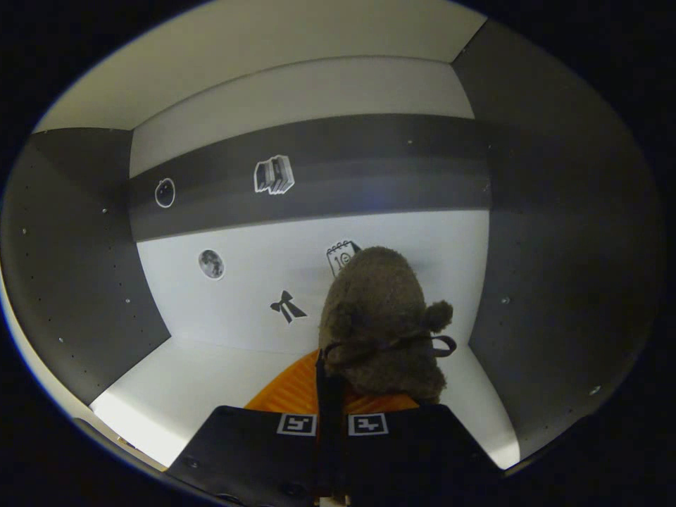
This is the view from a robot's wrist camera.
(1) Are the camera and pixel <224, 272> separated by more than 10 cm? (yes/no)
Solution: yes
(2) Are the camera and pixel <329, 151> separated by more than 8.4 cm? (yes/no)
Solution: yes
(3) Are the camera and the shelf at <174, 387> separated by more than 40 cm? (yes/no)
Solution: no
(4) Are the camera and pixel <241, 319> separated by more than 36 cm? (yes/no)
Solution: no
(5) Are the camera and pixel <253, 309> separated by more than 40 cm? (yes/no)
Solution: no
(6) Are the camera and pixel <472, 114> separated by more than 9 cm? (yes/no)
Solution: yes
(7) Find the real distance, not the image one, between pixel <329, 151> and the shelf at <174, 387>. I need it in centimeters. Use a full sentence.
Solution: The straight-line distance between pixel <329, 151> and the shelf at <174, 387> is 36.8 cm.
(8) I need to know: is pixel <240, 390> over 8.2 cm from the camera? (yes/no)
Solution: yes
